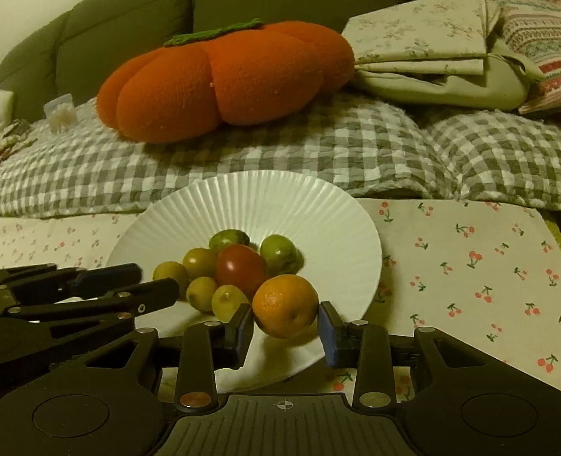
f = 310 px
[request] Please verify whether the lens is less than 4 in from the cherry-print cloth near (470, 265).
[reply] no
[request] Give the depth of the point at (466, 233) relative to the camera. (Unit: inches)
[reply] about 9.2 in
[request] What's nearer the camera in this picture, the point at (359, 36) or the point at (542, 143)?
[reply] the point at (542, 143)
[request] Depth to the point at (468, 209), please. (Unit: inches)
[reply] about 9.7 in
